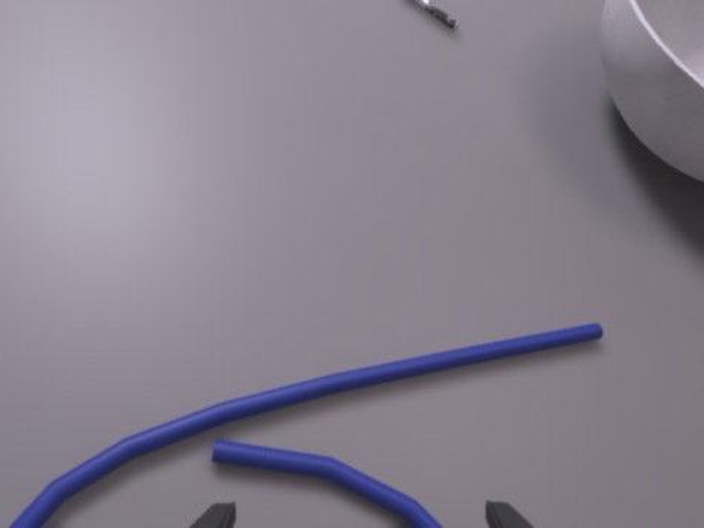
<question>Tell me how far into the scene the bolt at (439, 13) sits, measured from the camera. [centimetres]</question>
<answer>The bolt at (439, 13) sits about 31.5 centimetres away.</answer>
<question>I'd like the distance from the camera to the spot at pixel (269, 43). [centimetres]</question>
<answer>The depth is 28.1 centimetres.</answer>
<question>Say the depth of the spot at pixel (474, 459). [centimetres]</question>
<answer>Maybe 19.9 centimetres.</answer>
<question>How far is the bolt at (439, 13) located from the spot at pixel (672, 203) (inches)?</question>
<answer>They're about 5.8 inches apart.</answer>
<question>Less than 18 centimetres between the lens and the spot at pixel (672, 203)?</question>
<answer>no</answer>
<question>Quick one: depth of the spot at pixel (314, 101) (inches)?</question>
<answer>Roughly 10.5 inches.</answer>
